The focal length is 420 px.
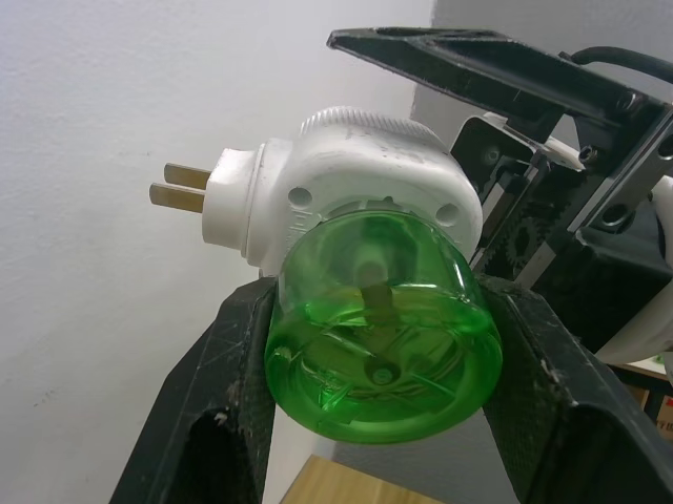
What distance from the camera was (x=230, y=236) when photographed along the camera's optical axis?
0.096 meters

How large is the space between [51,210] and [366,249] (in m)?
0.127

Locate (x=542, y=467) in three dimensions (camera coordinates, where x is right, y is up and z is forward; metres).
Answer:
(0.031, -0.033, 0.063)

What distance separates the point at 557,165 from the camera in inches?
4.22

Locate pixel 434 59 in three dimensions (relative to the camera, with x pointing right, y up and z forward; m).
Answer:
(0.021, 0.040, 0.087)

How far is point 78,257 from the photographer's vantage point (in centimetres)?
15.9

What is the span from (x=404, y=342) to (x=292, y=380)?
0.067 ft

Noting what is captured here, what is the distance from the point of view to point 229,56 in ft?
0.704

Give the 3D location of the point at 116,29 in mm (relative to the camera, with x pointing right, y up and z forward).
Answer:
(-82, 83, 154)

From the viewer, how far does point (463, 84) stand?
90 mm

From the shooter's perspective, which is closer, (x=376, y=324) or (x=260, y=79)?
(x=376, y=324)

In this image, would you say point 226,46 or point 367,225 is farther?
point 226,46

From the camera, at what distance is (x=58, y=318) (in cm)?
15.5

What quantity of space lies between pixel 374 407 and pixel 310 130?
0.062 meters

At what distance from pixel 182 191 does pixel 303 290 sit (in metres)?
0.048

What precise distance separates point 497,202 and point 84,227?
0.491 feet

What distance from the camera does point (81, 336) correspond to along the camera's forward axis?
0.544 ft

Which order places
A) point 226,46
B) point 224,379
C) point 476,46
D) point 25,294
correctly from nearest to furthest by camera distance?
point 224,379 < point 476,46 < point 25,294 < point 226,46

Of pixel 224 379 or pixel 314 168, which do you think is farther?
pixel 314 168

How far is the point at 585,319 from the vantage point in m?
0.104

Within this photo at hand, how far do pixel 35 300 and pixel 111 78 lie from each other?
87mm

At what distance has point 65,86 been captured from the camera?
0.463 feet

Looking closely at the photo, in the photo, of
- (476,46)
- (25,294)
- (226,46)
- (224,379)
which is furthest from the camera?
(226,46)
